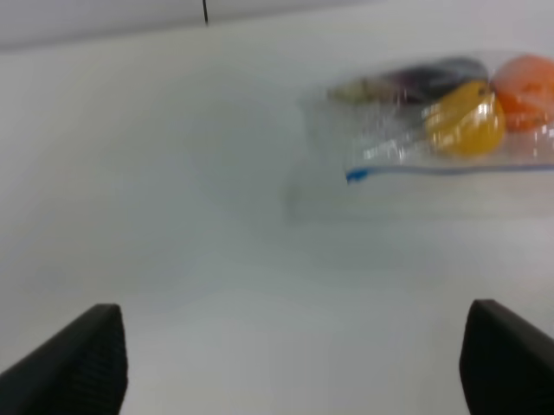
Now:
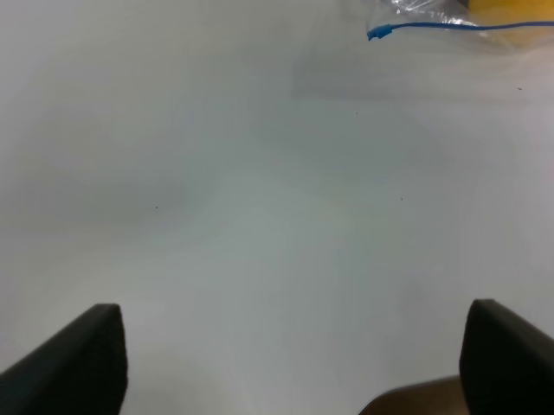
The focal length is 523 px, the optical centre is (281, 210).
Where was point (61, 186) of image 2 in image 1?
[71, 304]
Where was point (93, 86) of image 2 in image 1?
[100, 209]
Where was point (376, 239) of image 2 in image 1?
[356, 340]
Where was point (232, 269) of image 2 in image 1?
[227, 375]
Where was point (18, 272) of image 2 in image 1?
hidden
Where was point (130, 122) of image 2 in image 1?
[133, 241]
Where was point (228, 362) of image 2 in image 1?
out of view
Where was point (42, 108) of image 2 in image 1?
[55, 232]
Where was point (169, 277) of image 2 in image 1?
[170, 387]
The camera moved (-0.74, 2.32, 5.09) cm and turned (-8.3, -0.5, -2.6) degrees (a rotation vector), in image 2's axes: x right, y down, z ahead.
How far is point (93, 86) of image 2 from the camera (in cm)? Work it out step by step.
In image 1: (100, 209)
Lens distortion: small
Corrected for the turn = (100, 209) rotated by (8.3, 0.5, 2.6) degrees = (105, 125)
Shift in y = 125 − 86 = 39 px
Pixels from centre = 125 − 210 = -85 px
Depth = (focal length × move down − pixels from centre × move ahead) / shift = (523 × 2.32 − (-85) × 5.09) / 39 = (1213.36 − (-432.65)) / 39 = 1646.01 / 39 = 42.2 cm
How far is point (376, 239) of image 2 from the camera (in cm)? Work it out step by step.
In image 1: (356, 340)
Lens distortion: small
Corrected for the turn = (356, 340) rotated by (8.3, 0.5, 2.6) degrees = (355, 265)
Shift in y = 265 − 239 = 26 px
Pixels from centre = 265 − 210 = 55 px
Depth = (focal length × move down − pixels from centre × move ahead) / shift = (523 × 2.32 − 55 × 5.09) / 26 = (1213.36 − 279.95) / 26 = 933.41 / 26 = 35.9 cm
